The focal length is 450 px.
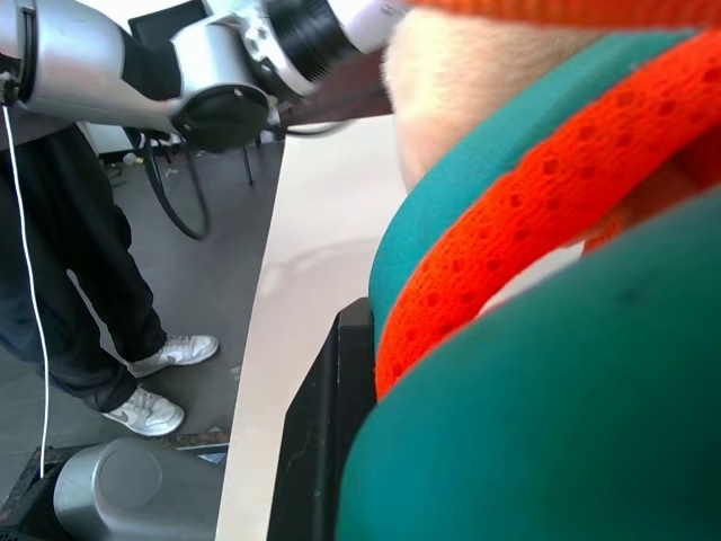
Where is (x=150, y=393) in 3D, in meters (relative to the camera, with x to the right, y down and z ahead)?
(-0.467, 0.284, 1.010)

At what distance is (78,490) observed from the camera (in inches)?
12.76

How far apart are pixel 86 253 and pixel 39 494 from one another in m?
0.67

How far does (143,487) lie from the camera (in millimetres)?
352

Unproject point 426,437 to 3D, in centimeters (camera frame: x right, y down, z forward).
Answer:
(0.8, 1.9, 5.1)

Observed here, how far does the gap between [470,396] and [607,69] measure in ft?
0.15

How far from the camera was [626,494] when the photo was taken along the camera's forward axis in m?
0.05

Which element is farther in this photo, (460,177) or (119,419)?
(119,419)

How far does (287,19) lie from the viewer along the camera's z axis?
26.6 cm

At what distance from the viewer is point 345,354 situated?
2.88 inches

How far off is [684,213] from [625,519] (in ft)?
0.11

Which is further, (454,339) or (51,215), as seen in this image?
(51,215)

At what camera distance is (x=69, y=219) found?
2.758ft

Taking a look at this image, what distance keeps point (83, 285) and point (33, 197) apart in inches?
8.42

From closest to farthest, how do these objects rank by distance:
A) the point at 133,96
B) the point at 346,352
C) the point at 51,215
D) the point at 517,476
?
the point at 517,476, the point at 346,352, the point at 133,96, the point at 51,215

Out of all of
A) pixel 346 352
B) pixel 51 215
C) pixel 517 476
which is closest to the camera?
pixel 517 476

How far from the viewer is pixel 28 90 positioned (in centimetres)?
24.7

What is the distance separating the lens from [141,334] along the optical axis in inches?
40.02

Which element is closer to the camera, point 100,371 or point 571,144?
point 571,144

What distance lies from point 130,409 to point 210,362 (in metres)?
0.21

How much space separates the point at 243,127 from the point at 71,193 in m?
0.69

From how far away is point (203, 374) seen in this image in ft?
3.60

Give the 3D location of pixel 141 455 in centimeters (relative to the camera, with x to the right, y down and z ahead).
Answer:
(-17.5, 15.3, 36.1)
